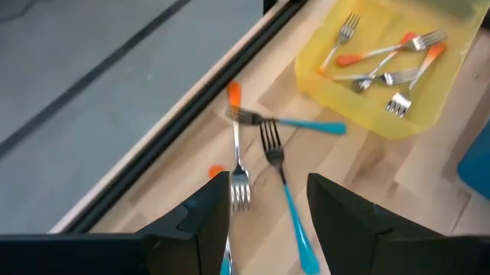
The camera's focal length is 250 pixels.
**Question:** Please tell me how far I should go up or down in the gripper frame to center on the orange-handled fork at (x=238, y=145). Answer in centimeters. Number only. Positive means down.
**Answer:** 7.3

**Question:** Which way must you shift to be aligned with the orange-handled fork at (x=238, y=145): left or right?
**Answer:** left

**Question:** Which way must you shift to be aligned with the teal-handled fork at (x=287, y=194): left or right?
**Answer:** right

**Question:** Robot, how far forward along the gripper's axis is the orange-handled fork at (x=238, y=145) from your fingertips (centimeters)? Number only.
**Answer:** 23.4

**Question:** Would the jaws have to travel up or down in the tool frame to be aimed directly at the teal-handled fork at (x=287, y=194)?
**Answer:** down

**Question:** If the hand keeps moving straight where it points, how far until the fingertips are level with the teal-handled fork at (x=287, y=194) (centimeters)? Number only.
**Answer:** 18.4

